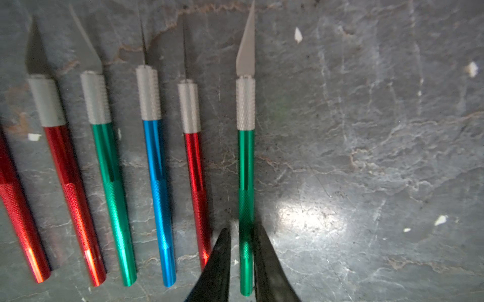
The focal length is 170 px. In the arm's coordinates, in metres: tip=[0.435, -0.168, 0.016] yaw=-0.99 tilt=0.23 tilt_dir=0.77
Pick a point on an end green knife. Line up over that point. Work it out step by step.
End green knife: at (246, 169)
Going straight down, the gripper lands at: (241, 240)
Error right in the image: about 0.003 m
Error up in the image: about 0.042 m
Image right, in the arm's axes = (cos(yaw), sin(yaw)) = (cos(-0.99), sin(-0.99)) = (0.549, -0.836)
Image up, in the arm's axes = (-sin(yaw), cos(yaw)) = (0.836, 0.549)
Move = error right * image right + error up * image up = 0.003 * (0.549, -0.836) + 0.042 * (0.836, 0.549) = (0.037, 0.021) m
Goal = tip + move = (0.435, -0.168) + (0.037, 0.021) = (0.472, -0.147) m
Length of the move = sqrt(0.037^2 + 0.021^2) = 0.043 m
Lined up before moving (within 0.02 m)? 0.043 >= 0.02, so no
